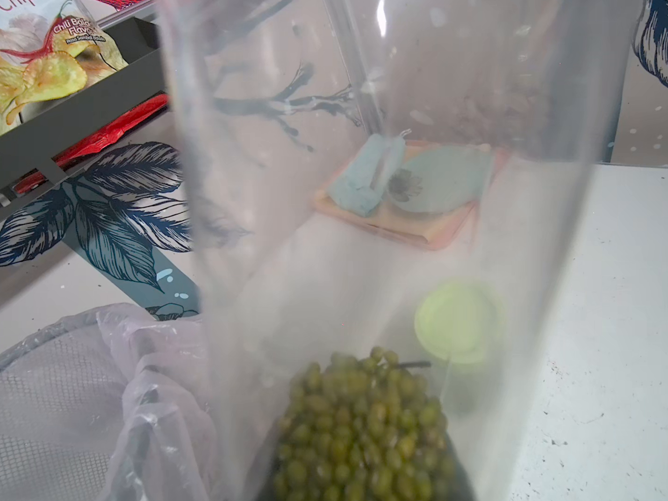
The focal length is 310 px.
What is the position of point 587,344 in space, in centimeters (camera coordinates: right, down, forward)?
(28.0, 9.7, 33.5)

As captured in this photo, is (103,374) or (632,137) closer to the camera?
(103,374)

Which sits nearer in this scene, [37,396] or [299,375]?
[299,375]

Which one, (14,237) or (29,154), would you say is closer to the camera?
(29,154)

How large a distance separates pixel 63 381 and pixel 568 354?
0.475 metres

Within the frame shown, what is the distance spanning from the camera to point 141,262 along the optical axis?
1.845ft

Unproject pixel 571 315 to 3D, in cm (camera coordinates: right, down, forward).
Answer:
(28.2, 7.2, 36.1)

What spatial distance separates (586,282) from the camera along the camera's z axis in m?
0.380

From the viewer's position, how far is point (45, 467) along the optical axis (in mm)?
264

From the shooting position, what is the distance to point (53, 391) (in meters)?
0.254

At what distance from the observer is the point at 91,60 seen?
1.158ft

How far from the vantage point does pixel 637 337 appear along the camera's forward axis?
1.055 ft

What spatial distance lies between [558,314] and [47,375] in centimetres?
50.0

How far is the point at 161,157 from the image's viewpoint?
1.804 feet

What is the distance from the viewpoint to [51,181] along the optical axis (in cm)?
33.9

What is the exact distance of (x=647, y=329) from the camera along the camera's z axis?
0.322 m

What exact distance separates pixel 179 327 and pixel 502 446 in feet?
1.027

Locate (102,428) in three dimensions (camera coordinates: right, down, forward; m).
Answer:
(-0.200, 0.145, 0.282)

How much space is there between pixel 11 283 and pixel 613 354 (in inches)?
29.86

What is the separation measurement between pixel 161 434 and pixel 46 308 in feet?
1.609

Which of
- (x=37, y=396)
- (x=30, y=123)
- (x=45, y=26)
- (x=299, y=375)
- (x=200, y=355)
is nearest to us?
(x=299, y=375)

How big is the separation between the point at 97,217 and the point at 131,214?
0.147 feet

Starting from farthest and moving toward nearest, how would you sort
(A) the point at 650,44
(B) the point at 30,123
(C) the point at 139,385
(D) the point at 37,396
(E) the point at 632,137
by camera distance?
(E) the point at 632,137 → (A) the point at 650,44 → (B) the point at 30,123 → (D) the point at 37,396 → (C) the point at 139,385
